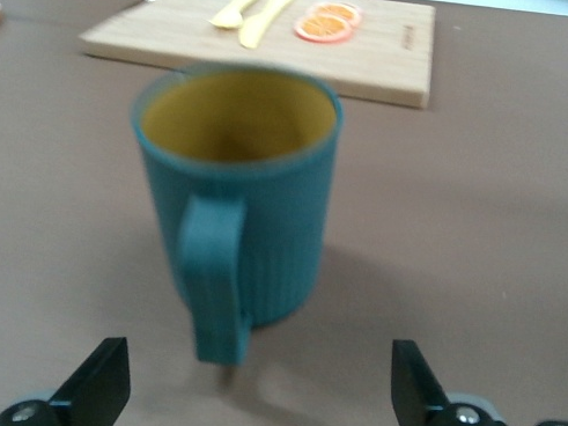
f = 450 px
Input: Camera-to-point (212, 359) range in cm?
Output: Somewhere near 17.8 centimeters.
Input: Kindly provide the distance between the cup located at (238, 214) and point (244, 134). Use cm.
Output: I'd say 8.2 centimeters.
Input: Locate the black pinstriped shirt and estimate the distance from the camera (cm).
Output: This photo doesn't show any black pinstriped shirt.
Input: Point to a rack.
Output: This photo doesn't show any rack.
Input: I need the actual distance from point (287, 257) to point (369, 355), not the on-screen one. Use cm.
Output: That's roughly 6.3 centimeters.
